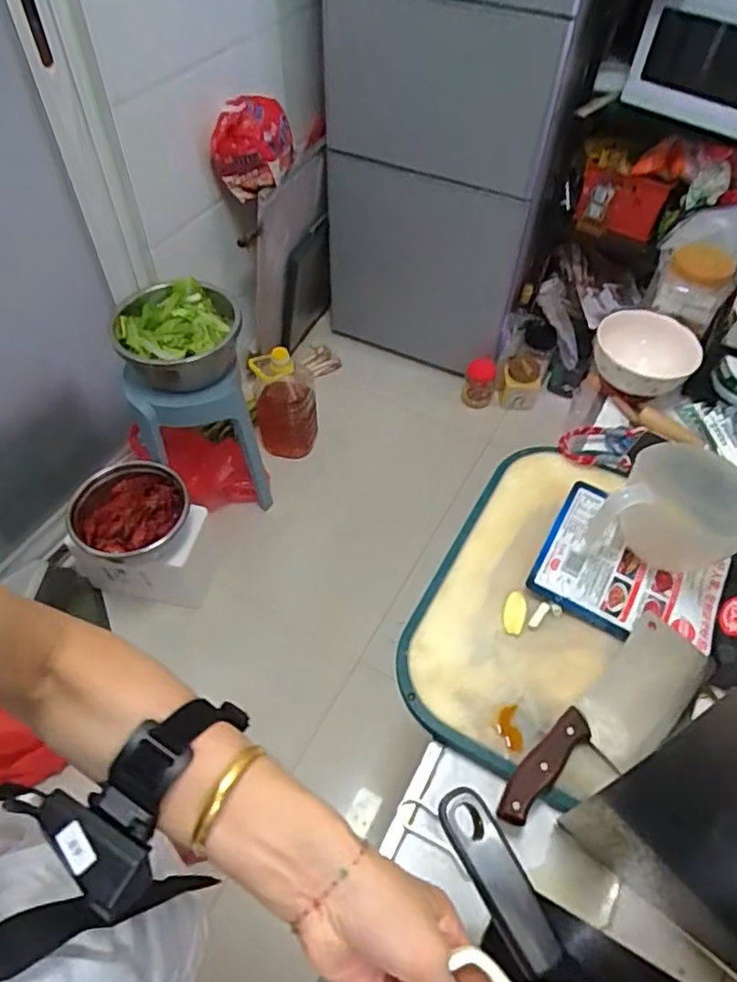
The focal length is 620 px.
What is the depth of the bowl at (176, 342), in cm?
130.9
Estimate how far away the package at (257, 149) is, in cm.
138.1
